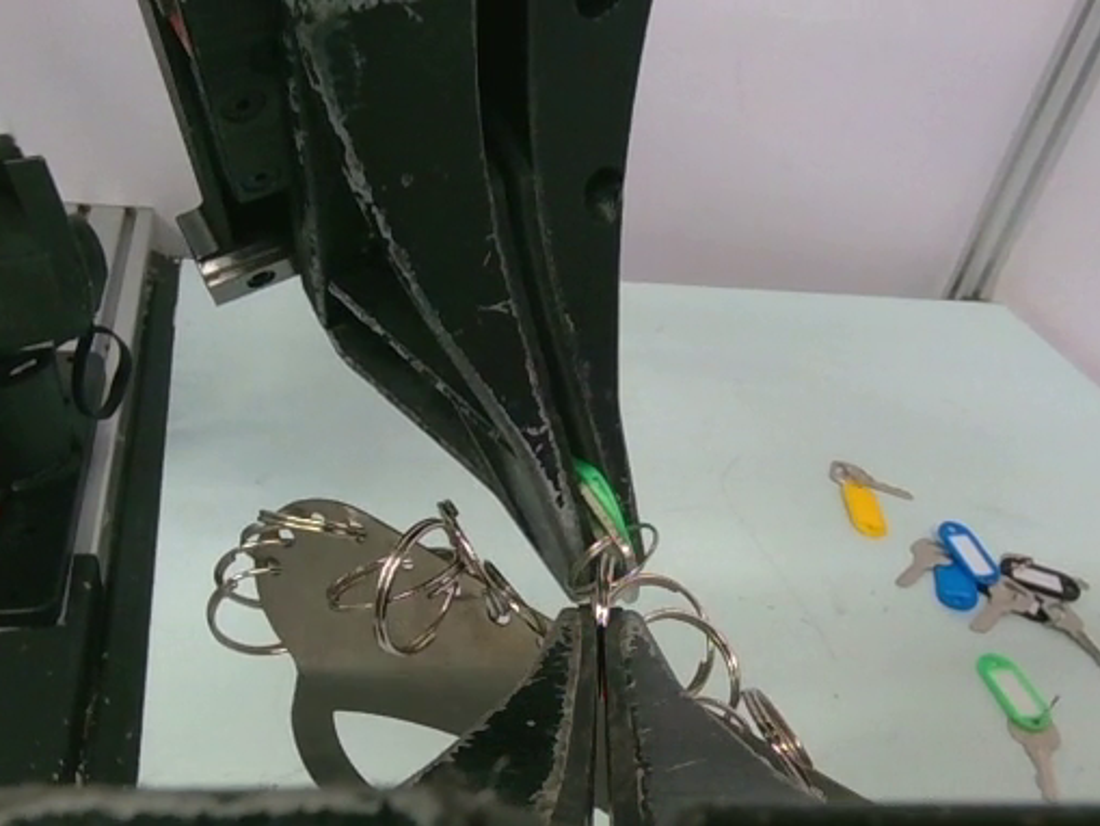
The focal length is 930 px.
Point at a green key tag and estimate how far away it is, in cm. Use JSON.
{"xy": [1014, 693], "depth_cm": 46.0}
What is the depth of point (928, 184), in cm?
83.0
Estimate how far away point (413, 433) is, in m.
0.528
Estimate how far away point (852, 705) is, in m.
0.435
